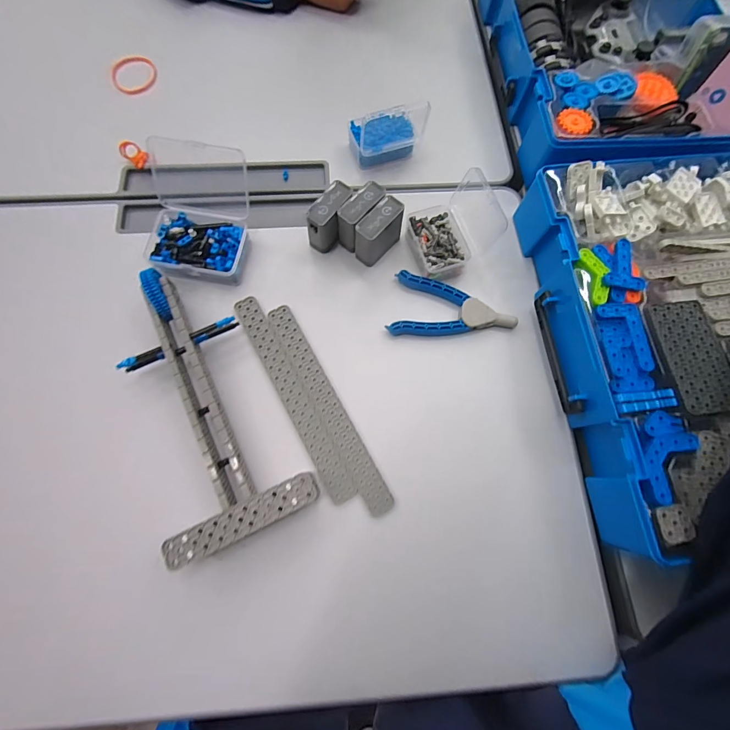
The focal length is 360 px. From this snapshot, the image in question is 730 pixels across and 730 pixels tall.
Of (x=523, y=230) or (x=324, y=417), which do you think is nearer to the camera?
(x=324, y=417)

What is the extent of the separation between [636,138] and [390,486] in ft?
1.428

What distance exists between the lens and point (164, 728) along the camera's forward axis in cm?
35.8

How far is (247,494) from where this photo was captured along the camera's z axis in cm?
29.8

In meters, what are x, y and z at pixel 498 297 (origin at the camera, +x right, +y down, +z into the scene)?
(0.146, -0.074, 0.392)

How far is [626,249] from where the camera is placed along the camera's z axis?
330mm

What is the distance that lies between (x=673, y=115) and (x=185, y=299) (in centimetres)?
56.8

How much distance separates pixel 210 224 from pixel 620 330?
42.7 cm

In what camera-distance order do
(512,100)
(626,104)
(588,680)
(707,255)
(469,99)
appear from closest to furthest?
(588,680)
(707,255)
(626,104)
(512,100)
(469,99)

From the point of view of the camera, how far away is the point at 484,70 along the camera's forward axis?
498 millimetres

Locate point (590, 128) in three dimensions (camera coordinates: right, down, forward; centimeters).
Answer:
(23.6, -24.9, 37.6)

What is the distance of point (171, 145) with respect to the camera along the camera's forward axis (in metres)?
0.336

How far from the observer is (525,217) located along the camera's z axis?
15.70 inches

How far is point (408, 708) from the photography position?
0.867 feet

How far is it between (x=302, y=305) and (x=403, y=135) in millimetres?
240

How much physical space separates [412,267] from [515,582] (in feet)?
1.052

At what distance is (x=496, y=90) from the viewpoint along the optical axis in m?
0.479

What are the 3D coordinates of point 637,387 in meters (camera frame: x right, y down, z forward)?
(0.235, 0.020, 0.308)

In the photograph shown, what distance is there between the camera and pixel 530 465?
1.100 ft

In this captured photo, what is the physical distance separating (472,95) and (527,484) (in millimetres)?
507

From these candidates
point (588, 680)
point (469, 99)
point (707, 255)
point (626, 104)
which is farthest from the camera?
point (469, 99)

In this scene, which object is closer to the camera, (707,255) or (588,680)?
(588,680)
